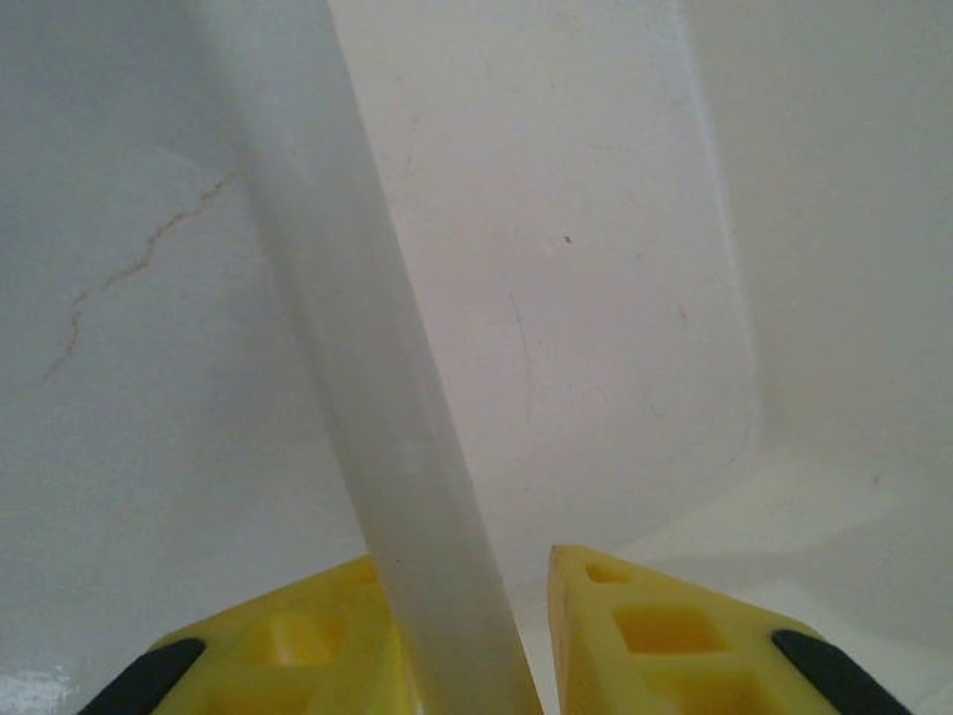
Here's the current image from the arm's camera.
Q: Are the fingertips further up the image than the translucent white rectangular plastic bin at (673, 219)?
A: No.
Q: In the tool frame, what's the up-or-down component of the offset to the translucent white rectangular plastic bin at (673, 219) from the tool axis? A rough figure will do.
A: 1 cm up.
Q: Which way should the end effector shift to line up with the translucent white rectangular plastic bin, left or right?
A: Right, judging by the image.
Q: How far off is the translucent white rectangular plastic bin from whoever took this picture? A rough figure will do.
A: Its depth is about 27 cm.
